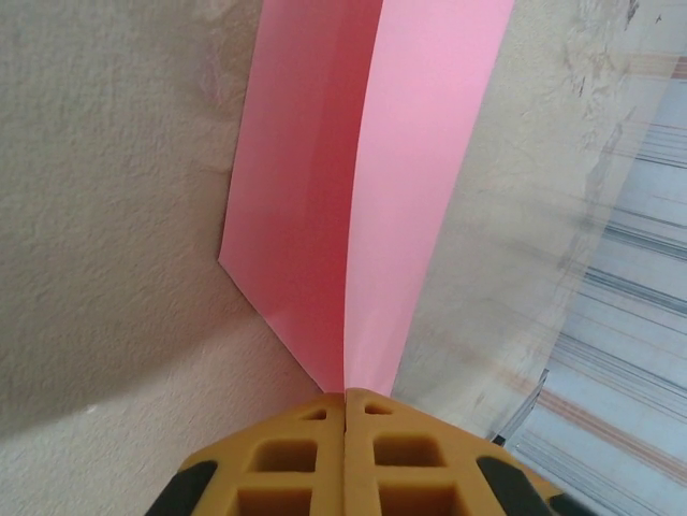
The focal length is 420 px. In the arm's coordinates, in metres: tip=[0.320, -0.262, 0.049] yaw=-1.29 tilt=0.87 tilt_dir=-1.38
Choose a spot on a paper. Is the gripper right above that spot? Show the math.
Paper: pixel (365, 194)
Spot straight below the gripper: (249, 342)
Gap right in the image ≈ 0.024 m
Gap up in the image ≈ 0.040 m
Image right, in the arm's axes = (cos(yaw), sin(yaw)) = (cos(-1.29), sin(-1.29)) = (0.277, -0.961)
Image up, in the arm's axes = (-sin(yaw), cos(yaw)) = (0.961, 0.277)
Move = gap right × image right + gap up × image up = 0.024 × (0.277, -0.961) + 0.040 × (0.961, 0.277) = (0.045, -0.012) m
New position = tip + move = (0.320, -0.262) + (0.045, -0.012) = (0.365, -0.274) m
Length of the move = √(0.045² + (-0.012)²) = 0.047 m
Lined up (within 0.02 m)? 0.047 ≥ 0.02, so no
